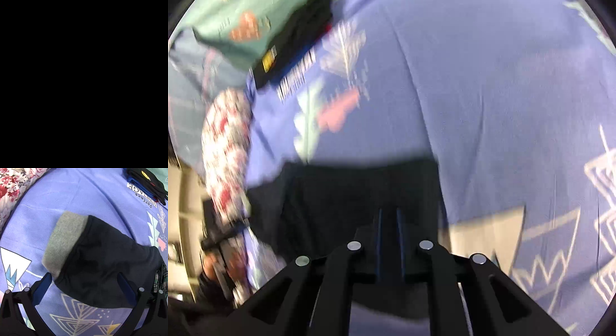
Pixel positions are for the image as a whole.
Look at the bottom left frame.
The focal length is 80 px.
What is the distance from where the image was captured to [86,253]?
13.5 centimetres

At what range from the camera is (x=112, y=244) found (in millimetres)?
140

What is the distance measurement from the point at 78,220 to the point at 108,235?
0.202ft

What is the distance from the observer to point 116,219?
173mm

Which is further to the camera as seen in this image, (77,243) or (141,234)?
(141,234)

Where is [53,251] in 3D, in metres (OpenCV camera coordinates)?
(-0.052, 0.000, 0.129)

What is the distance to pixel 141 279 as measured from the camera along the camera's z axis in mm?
152

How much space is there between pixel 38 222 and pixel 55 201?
0.07 metres

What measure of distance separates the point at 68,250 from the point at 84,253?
2.8cm

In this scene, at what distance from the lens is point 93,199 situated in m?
0.17

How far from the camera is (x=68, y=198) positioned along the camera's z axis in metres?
0.16

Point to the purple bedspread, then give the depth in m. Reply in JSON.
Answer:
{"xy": [71, 200], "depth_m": 0.161}

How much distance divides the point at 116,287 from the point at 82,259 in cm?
9.2

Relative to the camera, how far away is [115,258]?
0.14 m

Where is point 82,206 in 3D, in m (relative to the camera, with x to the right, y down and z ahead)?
(-0.004, -0.108, 0.166)

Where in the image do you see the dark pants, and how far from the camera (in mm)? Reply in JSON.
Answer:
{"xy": [103, 258], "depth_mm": 139}

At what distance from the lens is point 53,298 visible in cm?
14.0
